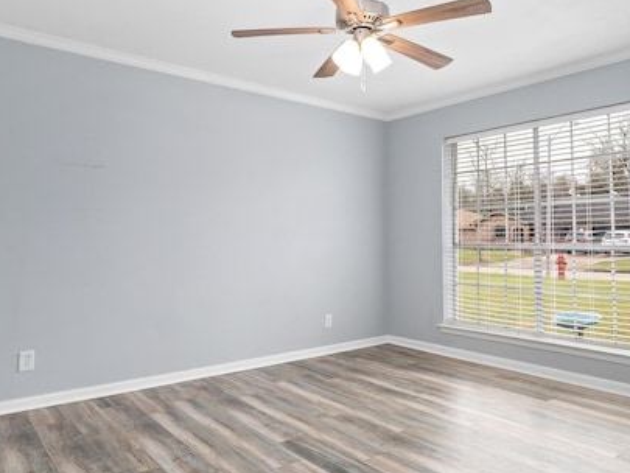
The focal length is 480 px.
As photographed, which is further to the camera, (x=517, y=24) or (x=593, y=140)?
(x=593, y=140)

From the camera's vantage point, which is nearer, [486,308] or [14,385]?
[14,385]

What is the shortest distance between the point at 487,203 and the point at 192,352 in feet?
9.77

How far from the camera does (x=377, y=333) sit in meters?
5.19

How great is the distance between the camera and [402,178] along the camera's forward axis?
16.9 feet

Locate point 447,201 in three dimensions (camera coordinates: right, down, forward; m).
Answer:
(1.35, -0.35, 4.73)

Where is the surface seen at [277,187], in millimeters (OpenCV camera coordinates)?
(-333, -449, 4559)

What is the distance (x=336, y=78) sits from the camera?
4.19m

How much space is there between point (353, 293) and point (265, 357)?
46.9 inches

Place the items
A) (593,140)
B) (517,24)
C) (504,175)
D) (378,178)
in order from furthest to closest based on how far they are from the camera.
(378,178)
(504,175)
(593,140)
(517,24)

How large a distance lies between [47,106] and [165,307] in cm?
164

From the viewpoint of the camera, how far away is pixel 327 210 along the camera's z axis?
16.0 feet

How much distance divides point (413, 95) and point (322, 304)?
2.23 m

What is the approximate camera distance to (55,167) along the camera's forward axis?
3531mm

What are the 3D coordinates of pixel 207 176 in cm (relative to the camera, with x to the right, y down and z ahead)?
(-89, -50, 417)

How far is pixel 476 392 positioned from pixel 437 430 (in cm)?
80

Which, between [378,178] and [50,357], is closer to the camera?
[50,357]

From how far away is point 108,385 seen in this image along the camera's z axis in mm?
3609

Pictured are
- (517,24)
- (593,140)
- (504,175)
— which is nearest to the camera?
(517,24)

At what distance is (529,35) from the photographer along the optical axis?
318 centimetres

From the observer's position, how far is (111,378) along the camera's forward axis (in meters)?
3.63

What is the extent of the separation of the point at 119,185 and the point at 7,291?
40.6 inches

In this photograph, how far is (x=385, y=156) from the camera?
211 inches
